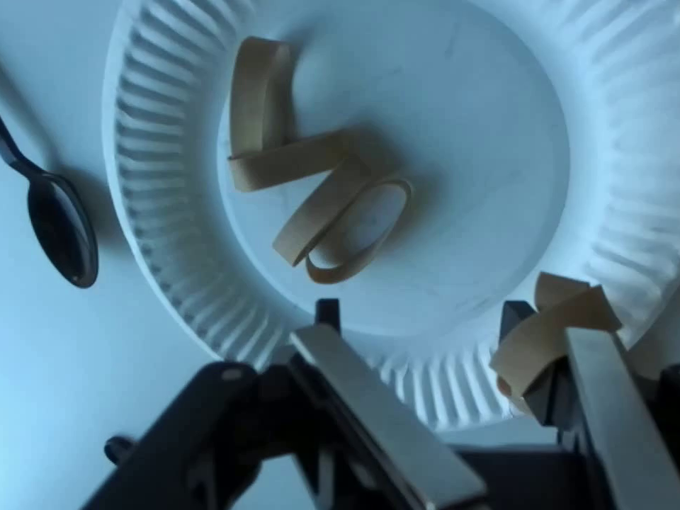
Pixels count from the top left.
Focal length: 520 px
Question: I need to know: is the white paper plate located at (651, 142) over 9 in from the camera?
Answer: nope

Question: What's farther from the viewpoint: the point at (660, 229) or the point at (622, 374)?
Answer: point at (660, 229)

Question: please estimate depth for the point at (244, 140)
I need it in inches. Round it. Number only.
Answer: 8

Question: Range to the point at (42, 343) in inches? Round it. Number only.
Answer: 12

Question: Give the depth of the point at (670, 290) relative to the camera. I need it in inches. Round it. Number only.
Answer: 7

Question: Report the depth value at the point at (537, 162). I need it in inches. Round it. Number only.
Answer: 8

